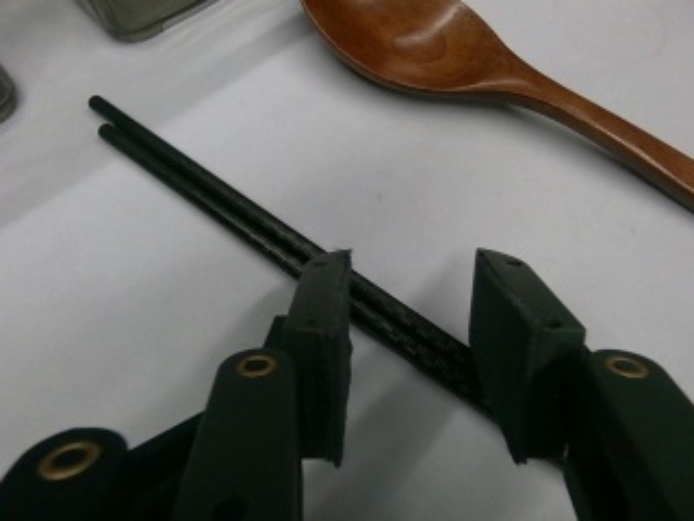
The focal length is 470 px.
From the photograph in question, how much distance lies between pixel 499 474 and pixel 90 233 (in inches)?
4.52

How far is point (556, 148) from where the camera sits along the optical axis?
133mm

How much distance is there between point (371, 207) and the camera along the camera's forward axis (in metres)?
0.126

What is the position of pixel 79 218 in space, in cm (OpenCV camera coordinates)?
(-6.9, -1.1, 12.5)

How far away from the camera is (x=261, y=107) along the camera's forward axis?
139 millimetres

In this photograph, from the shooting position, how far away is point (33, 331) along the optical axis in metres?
0.113

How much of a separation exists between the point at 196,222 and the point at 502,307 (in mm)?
82

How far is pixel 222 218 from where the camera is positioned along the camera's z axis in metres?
0.123

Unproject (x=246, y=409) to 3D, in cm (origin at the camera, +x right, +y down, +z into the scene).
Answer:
(-1.2, 1.8, 5.9)

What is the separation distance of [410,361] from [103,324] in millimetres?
73

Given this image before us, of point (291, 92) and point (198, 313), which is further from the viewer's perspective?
point (291, 92)

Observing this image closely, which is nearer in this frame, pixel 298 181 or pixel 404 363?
pixel 404 363

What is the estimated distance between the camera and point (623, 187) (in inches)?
5.05

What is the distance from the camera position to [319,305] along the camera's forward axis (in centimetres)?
7.6

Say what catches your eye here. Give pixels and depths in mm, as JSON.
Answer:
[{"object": "wooden spoon", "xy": [517, 74], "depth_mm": 127}, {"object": "black chopsticks", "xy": [237, 205], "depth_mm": 123}]

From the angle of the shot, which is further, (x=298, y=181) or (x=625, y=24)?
(x=625, y=24)

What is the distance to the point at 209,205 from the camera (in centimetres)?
12.4

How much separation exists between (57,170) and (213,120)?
44mm
